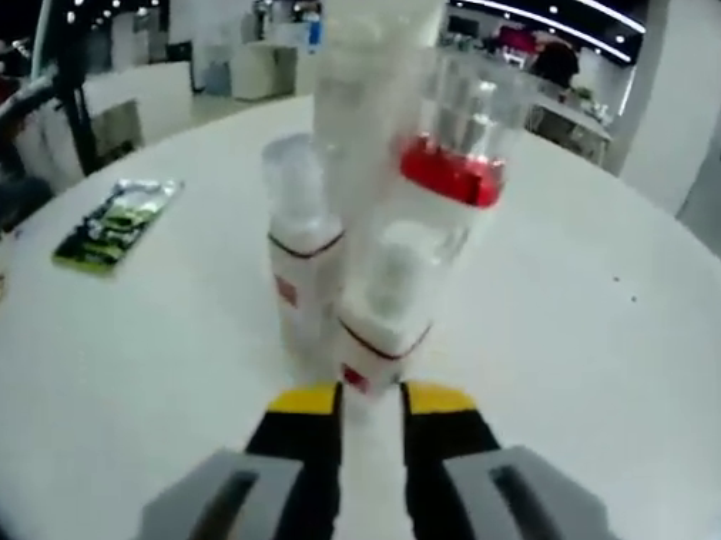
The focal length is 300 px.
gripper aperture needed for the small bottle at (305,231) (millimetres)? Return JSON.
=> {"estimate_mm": 32}
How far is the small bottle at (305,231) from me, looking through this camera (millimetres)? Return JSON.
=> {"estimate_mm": 115}
